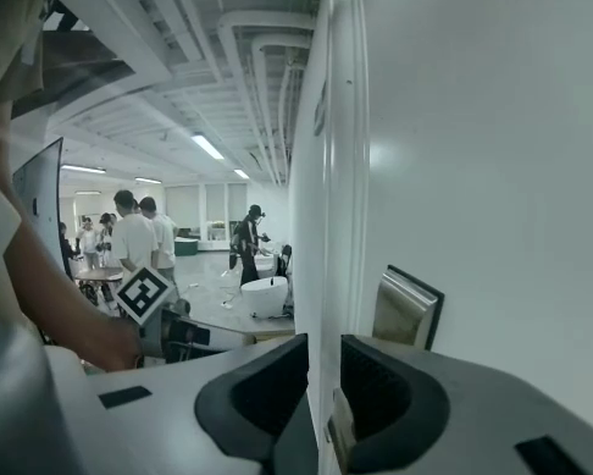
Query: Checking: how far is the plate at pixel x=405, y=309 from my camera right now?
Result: About 119 mm.
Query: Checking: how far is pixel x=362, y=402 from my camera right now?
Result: About 70 mm.
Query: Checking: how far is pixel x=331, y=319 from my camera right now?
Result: About 305 mm.
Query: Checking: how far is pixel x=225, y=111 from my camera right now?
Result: About 2087 mm.
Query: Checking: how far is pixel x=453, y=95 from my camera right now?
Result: About 73 mm.
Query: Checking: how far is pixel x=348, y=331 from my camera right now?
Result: About 256 mm.
